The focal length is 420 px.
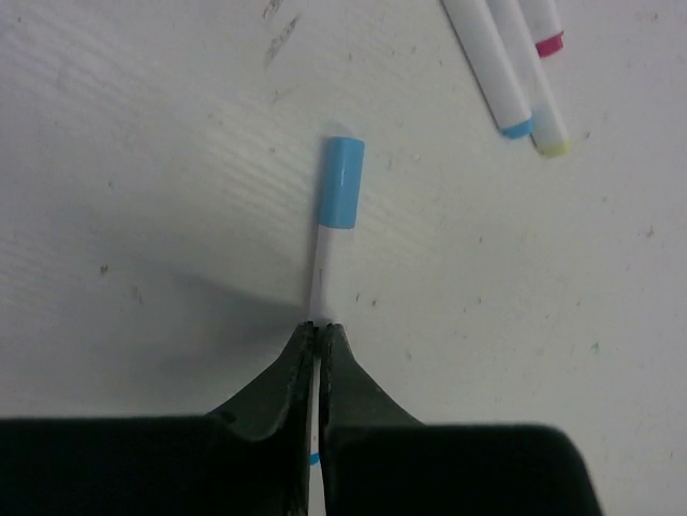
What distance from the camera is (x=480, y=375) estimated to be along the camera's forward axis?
19.7 cm

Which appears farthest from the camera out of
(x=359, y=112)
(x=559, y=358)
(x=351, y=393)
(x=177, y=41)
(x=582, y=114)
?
(x=559, y=358)

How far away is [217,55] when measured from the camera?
0.417 ft

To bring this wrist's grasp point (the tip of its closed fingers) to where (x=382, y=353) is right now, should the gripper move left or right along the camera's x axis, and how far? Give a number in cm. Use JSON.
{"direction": "right", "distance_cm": 2.2}

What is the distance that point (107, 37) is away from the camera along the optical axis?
0.116 metres

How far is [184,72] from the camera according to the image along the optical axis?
12.5cm

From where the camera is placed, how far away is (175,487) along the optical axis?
0.030 m

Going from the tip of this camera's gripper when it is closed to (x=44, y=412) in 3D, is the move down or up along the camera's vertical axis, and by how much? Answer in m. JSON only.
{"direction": "down", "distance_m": 0.023}

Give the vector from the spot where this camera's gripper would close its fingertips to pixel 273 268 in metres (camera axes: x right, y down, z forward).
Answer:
(-0.019, -0.022, 0.000)

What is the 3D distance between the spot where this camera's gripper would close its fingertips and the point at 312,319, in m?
0.009

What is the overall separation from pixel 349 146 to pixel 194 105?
50mm

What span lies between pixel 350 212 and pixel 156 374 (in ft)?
0.283

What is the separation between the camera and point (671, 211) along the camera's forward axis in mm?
224

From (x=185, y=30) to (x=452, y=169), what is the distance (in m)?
0.105

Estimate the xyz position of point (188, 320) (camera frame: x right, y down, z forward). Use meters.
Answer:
(-0.055, 0.020, 0.141)

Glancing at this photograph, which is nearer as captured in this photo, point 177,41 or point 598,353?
point 177,41

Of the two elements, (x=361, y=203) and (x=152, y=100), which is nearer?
(x=152, y=100)

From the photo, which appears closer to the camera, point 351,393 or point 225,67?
point 351,393

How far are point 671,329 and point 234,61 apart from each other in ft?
0.911

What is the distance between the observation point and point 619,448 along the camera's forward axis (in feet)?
0.838

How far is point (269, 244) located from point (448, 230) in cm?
7.4

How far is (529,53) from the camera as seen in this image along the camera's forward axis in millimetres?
159

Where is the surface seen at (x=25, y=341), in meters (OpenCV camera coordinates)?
(-0.098, 0.024, 0.124)

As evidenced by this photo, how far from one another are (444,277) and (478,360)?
0.047 meters

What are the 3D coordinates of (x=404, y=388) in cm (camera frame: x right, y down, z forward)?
(2.3, 5.5, 18.2)

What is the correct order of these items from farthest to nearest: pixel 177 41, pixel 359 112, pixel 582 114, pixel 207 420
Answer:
1. pixel 582 114
2. pixel 359 112
3. pixel 177 41
4. pixel 207 420

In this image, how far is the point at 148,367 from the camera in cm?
13.9
